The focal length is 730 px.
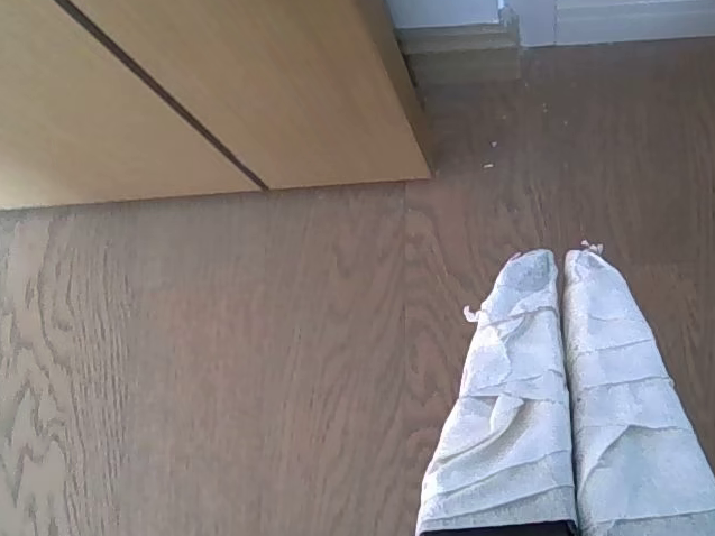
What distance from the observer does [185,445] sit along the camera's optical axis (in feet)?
2.23

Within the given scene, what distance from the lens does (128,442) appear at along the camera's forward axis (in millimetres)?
693

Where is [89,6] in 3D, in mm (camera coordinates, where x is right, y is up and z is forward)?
(-142, 142, 436)

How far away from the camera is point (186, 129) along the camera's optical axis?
57.8cm

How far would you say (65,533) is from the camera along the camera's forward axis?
689mm

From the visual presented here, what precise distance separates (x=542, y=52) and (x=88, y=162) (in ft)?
1.36

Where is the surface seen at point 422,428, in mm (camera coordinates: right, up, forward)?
(57, -141, 633)

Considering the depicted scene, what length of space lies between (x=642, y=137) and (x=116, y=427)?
1.801ft

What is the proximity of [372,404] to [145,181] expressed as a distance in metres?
0.28

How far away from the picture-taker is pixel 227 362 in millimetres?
688

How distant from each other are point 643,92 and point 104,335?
0.55 meters

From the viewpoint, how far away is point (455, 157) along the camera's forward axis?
2.252ft

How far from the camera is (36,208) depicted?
2.507 feet

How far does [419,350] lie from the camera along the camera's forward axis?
2.135 feet

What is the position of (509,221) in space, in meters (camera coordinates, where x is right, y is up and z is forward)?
(0.139, 0.042, 0.661)

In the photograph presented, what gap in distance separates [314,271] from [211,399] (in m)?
0.15

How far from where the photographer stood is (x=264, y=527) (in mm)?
644

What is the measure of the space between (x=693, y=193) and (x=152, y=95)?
45.1 centimetres
